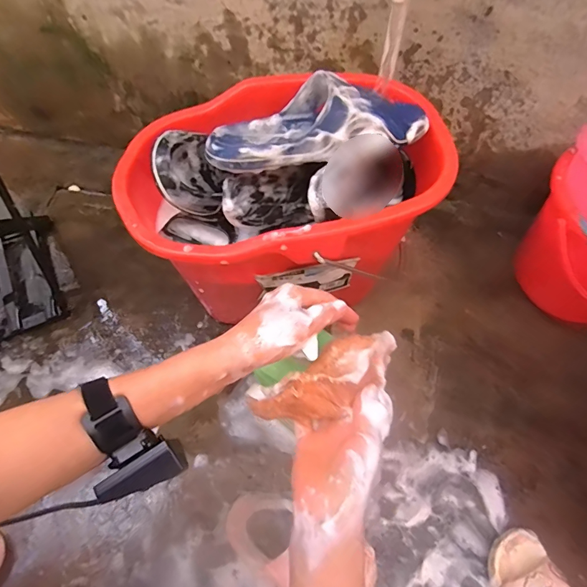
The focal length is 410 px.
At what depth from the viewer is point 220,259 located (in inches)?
17.76

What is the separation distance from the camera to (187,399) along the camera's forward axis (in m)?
0.356

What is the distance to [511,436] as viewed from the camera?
0.609 metres

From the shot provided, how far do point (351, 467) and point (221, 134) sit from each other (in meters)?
0.394

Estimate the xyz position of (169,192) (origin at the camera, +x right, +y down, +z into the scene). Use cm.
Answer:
(-15.4, -12.4, 50.9)

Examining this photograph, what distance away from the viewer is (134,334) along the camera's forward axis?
2.322 feet

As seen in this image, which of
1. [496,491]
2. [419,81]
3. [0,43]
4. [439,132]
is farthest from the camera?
[0,43]

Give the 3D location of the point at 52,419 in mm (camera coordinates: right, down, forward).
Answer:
(-185, 97, 316)

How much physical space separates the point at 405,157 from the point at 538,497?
49.5cm

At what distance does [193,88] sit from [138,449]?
64.7 cm

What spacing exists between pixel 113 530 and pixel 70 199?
2.088ft

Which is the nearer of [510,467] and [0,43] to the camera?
[510,467]

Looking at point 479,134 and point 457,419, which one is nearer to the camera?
point 457,419

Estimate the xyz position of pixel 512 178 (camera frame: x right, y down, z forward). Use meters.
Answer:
(0.404, -0.212, 0.759)

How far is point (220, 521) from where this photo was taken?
1.798ft

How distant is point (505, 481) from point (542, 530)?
0.067 m

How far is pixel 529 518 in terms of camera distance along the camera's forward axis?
0.555 meters

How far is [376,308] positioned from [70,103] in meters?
0.742

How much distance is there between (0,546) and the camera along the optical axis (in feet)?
1.720

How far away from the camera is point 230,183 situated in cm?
49.0

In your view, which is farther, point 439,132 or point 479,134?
point 479,134

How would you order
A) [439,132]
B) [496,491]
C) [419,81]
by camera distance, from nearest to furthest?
[439,132] → [496,491] → [419,81]

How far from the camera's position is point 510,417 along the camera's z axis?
0.620 m
